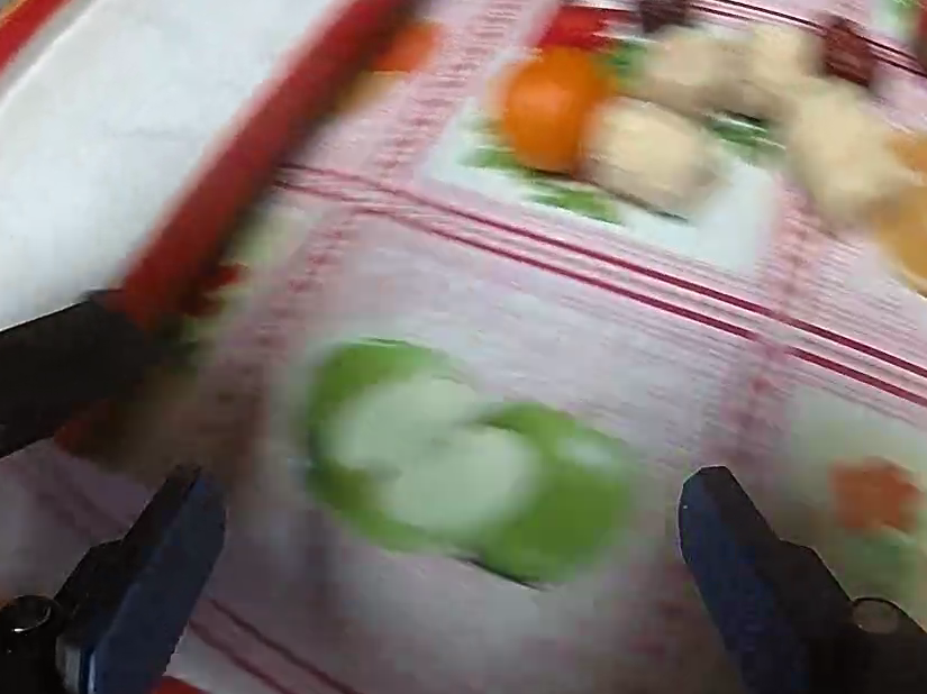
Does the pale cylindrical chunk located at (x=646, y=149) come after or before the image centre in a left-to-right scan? after
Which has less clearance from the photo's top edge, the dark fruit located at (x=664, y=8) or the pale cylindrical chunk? the dark fruit
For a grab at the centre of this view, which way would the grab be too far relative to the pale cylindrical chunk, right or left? left
